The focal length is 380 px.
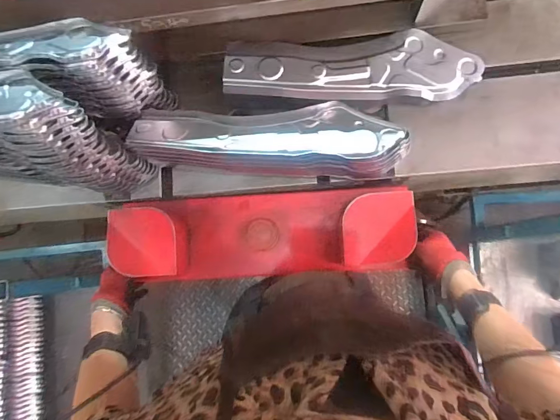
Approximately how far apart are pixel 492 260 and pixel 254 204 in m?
0.741

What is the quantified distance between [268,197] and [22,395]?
920mm

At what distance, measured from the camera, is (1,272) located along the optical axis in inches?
68.25

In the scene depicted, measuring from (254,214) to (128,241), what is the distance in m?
0.223

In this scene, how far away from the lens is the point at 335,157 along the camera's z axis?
1.851ft

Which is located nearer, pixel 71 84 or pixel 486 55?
pixel 71 84

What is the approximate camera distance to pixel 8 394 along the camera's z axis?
985 millimetres

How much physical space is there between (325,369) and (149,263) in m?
0.450

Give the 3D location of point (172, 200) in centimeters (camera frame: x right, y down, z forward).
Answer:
(-21.2, -1.8, 74.1)

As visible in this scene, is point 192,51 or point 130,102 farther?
point 192,51

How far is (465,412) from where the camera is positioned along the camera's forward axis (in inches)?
10.00

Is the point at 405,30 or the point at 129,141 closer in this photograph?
the point at 129,141

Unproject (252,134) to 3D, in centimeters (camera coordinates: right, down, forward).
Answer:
(-4.3, -11.9, 59.2)

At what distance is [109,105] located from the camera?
2.044 ft

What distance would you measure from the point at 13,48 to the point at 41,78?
6.5cm

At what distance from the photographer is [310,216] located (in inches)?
27.55

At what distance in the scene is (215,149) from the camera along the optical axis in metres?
0.590

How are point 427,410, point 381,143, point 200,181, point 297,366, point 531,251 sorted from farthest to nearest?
1. point 531,251
2. point 200,181
3. point 381,143
4. point 297,366
5. point 427,410

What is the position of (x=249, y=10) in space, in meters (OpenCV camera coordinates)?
(-0.050, -0.325, 0.614)

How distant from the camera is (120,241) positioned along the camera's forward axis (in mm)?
644

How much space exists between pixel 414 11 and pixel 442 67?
113 mm

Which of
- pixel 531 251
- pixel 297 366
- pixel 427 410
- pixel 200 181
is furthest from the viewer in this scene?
pixel 531 251

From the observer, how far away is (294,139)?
58.6 centimetres
